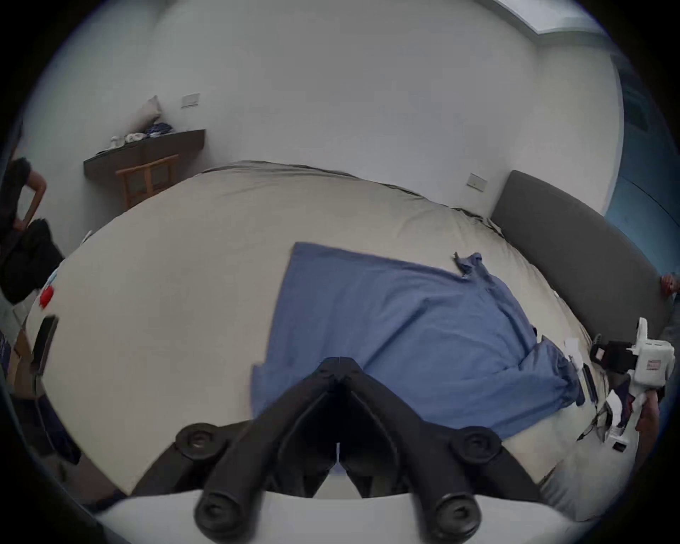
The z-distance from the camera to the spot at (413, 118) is 30.5 in.
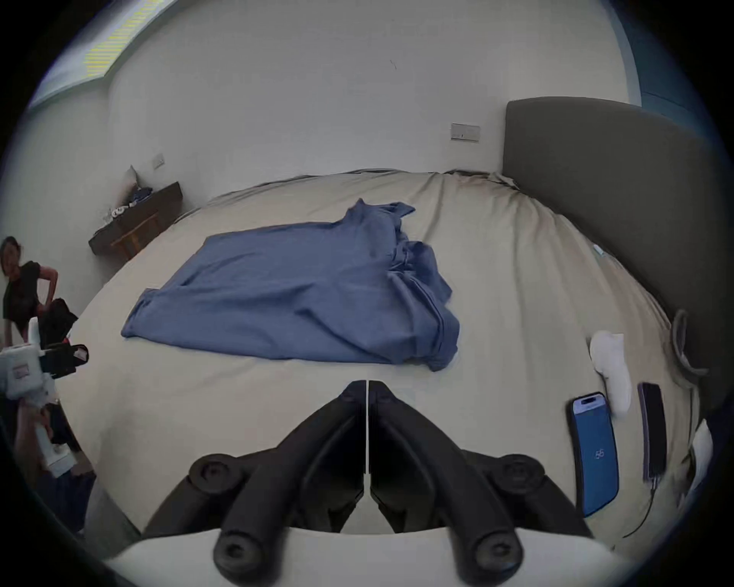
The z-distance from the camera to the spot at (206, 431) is 6.7 in.
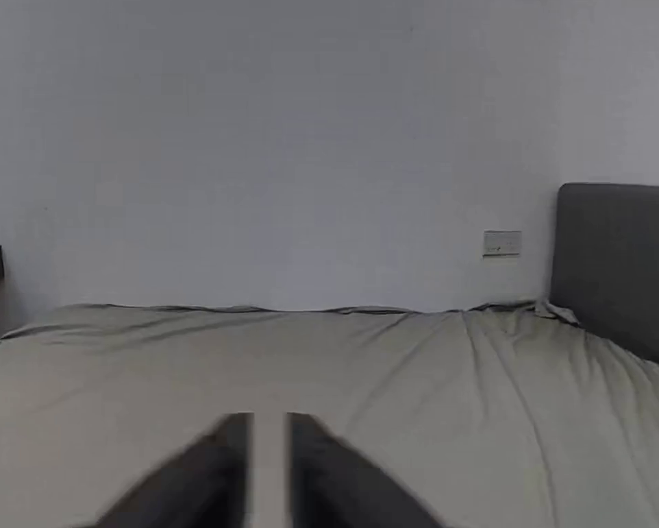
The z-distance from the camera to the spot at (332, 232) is 53.7 in.
